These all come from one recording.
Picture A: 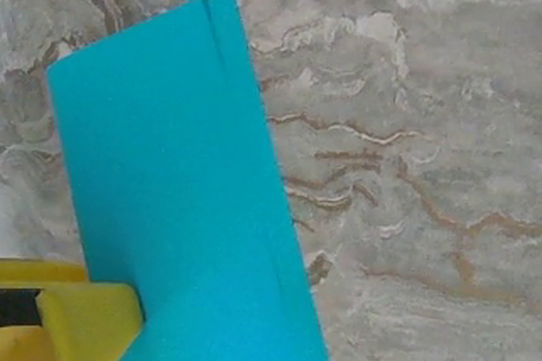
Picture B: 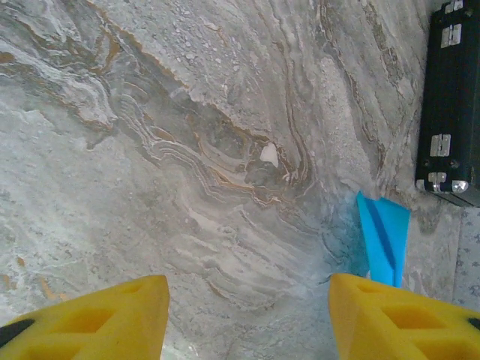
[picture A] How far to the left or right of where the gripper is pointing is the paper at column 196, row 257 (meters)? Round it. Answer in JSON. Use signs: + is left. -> {"left_m": 0.04}
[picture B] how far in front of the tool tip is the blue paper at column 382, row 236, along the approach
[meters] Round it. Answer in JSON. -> {"estimate_m": 0.19}
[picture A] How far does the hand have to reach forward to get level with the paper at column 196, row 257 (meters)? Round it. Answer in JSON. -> {"estimate_m": 0.10}
